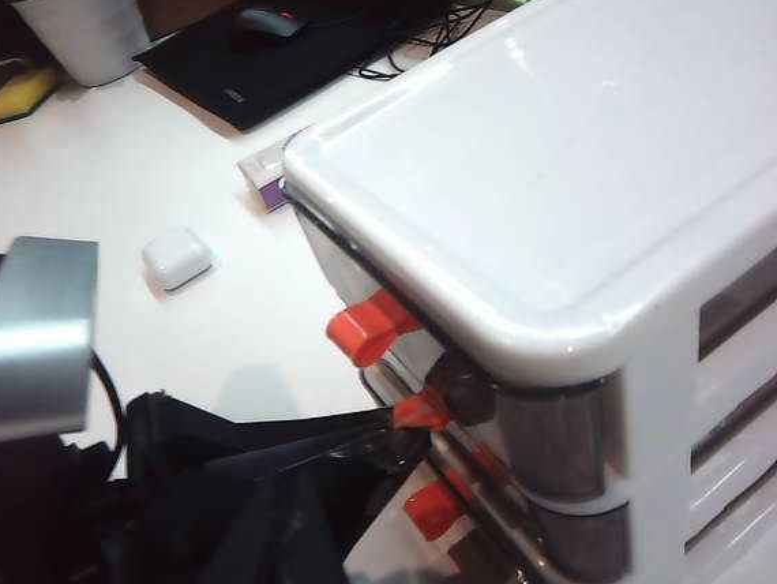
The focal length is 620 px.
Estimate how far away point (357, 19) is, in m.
0.699
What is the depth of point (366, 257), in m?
0.165
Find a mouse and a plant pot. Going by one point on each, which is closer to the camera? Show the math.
Mouse: pixel (261, 25), depth ≈ 72.1 cm
Plant pot: pixel (87, 19), depth ≈ 83.8 cm
Depths: 72.1 < 83.8
Closer to the camera: mouse
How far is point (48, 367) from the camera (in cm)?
12.8
